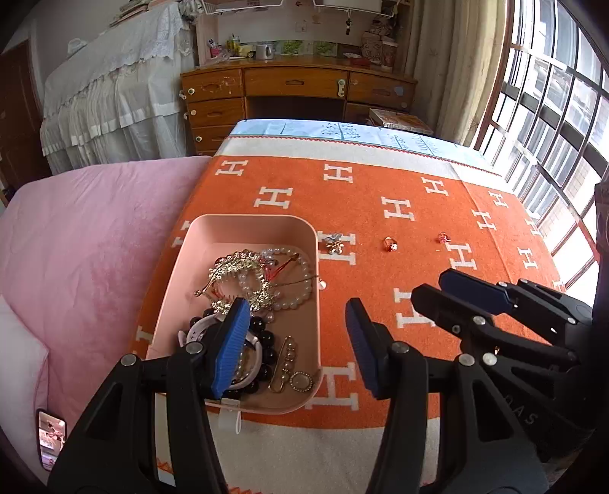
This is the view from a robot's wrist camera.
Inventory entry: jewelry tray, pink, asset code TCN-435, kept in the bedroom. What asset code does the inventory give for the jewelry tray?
The inventory lists the jewelry tray under asset code TCN-435.
what is distance between the wooden desk at pixel x=301, y=91 and the pink tray at pixel x=251, y=221
Answer in a sentence.
distance from the wooden desk at pixel x=301, y=91 to the pink tray at pixel x=251, y=221 is roughly 100.6 cm
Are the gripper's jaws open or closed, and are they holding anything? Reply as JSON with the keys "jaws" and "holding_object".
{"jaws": "open", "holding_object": false}
Could you estimate how far the point at pixel x=236, y=272 is from the camera? Answer in a sentence.
Seen from the camera, the point at pixel x=236, y=272 lies at a depth of 22.7 cm.
What's the distance to the wooden desk at pixel x=301, y=91 from the camera position? Answer in a sentence.
The distance between the lens and the wooden desk at pixel x=301, y=91 is 96.8 cm.
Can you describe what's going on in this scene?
A black gripper is reaching over a pink tray of jewelry that sits on an orange cloth with a pale H pattern. A few small pieces of jewelry lie on the cloth beside the tray. Behind are a wooden desk with drawers, a pink bed on the left and a large barred window on the right.
Under 20 cm from the camera, the orange blanket at pixel x=365, y=198?
Nope
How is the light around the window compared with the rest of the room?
The window on the right is very bright and washed out, while the rest of the room is more softly lit.
